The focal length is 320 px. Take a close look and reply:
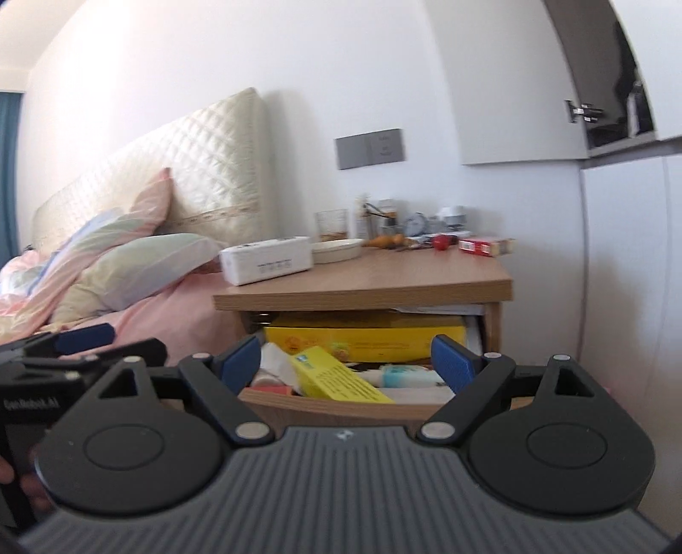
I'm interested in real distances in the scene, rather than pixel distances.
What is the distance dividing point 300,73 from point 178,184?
46.5cm

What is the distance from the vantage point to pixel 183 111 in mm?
901

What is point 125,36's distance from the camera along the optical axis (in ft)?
3.02

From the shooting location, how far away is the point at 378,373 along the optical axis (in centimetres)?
36.9

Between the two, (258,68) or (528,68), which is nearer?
(528,68)

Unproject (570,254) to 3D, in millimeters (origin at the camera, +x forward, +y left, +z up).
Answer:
(669, -579, 24)

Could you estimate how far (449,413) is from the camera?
62mm

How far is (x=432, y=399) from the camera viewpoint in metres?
0.31

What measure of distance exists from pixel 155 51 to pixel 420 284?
4.400ft

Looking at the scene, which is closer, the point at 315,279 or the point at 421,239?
the point at 315,279

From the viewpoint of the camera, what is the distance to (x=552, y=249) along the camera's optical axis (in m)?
0.68

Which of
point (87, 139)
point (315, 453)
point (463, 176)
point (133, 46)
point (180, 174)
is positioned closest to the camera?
point (315, 453)

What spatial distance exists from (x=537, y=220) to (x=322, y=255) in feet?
1.77

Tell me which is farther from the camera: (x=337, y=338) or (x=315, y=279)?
(x=315, y=279)

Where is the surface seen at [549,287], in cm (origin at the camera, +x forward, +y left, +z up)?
(70.4, -52.8, -6.1)

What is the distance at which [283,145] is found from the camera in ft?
2.73

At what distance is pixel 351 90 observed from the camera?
0.75 meters

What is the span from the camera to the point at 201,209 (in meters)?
0.77

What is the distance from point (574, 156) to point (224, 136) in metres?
0.89

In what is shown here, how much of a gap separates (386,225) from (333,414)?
1.911 feet

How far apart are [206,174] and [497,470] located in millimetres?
864

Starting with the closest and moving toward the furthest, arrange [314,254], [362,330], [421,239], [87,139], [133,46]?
[362,330] < [314,254] < [421,239] < [133,46] < [87,139]

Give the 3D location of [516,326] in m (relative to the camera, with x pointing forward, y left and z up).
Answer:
(0.748, -0.454, -0.167)
